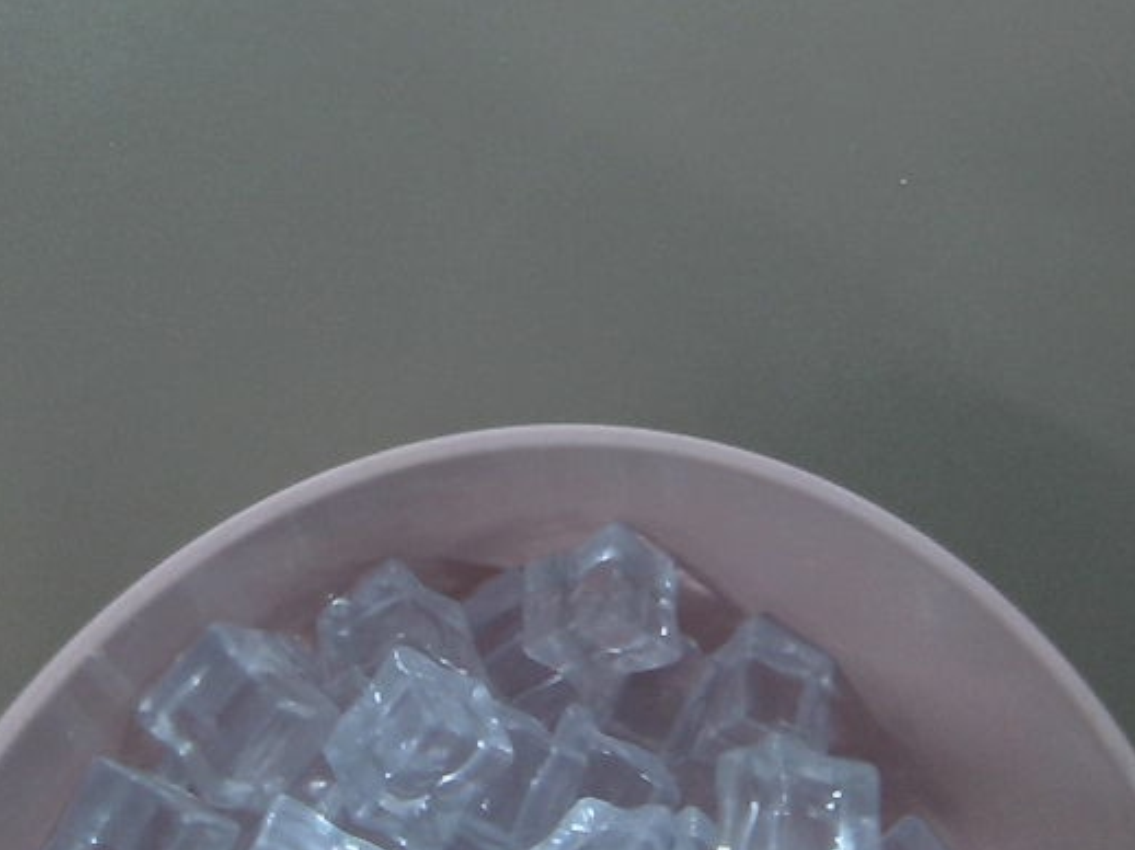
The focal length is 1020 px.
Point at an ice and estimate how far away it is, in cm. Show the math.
Pixel: (242, 715)
Endpoints: (181, 660), (302, 774)
Size in the image = √((302 - 181)² + (774 - 660)²) = 166 px
Real size ≈ 2.9 cm
Depth = focal length · real size / size in the image = 1020 · 2.9 / 166 = 17.8 cm
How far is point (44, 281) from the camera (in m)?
0.253
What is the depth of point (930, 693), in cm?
18.6
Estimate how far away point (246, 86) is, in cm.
27.4
